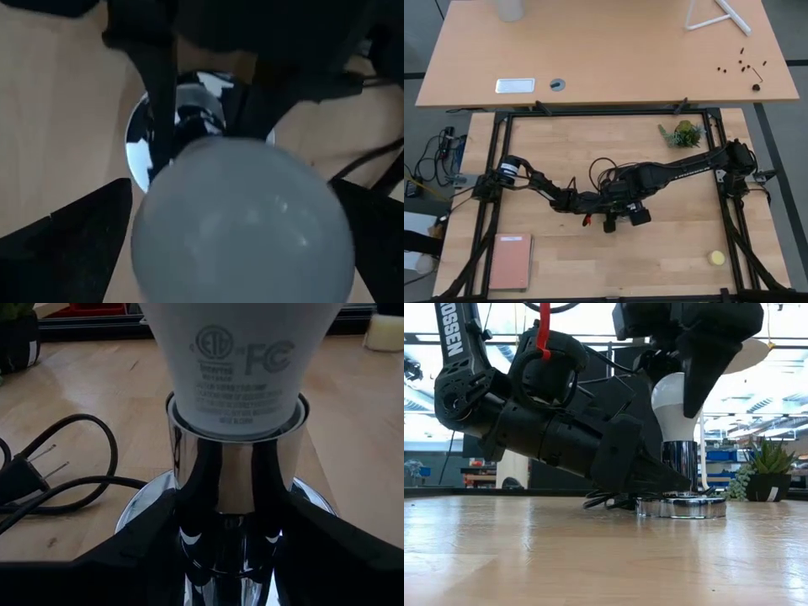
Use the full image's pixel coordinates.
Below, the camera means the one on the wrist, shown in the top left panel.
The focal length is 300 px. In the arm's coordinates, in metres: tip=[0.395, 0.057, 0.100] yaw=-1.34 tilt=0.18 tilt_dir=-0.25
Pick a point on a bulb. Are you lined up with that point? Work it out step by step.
Bulb: at (241, 219)
Spot straight below the gripper: (229, 188)
Offset right in the picture ≈ -0.004 m
Offset up in the picture ≈ 0.006 m, after correcting for the viewing angle (in raw pixels, the point is below the landing spot)
Picture right, in the arm's axes = (cos(yaw), sin(yaw)) = (cos(-1.34), sin(-1.34)) = (0.229, -0.973)
Picture up, in the arm's axes = (-sin(yaw), cos(yaw)) = (0.973, 0.229)
Move = offset right × picture right + offset up × picture up = -0.004 × (0.229, -0.973) + 0.006 × (0.973, 0.229) = (0.005, 0.005) m
Goal = tip + move = (0.395, 0.057) + (0.005, 0.005) = (0.400, 0.062) m
Length of the move = √(0.005² + 0.005²) = 0.007 m
Lined up (within 0.02 m)? 0.007 < 0.02, so yes
